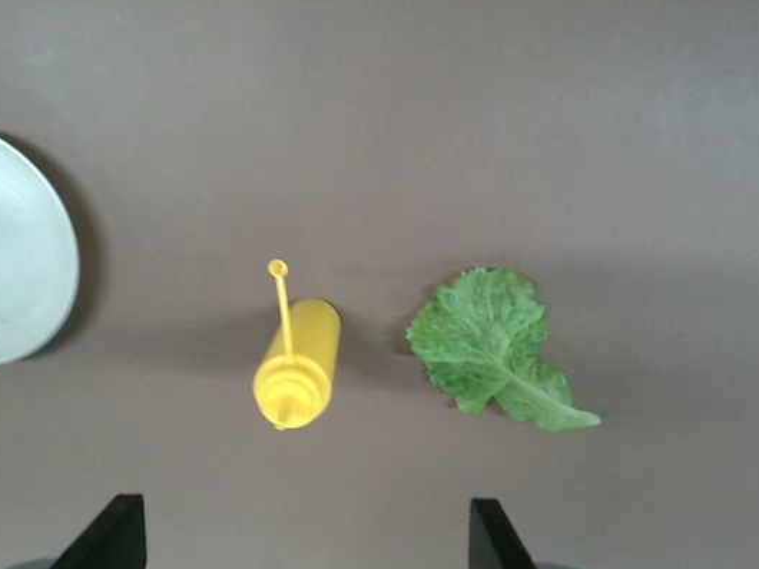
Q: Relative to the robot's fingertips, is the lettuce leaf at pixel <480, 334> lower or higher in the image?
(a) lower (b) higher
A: (b)
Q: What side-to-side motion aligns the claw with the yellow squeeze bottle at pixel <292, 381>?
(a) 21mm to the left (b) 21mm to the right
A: (a)
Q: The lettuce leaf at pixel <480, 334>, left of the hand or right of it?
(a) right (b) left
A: (a)
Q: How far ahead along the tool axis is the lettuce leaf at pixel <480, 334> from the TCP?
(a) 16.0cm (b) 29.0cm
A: (b)
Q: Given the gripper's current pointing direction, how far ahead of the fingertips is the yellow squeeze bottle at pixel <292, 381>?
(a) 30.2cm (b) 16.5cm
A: (b)
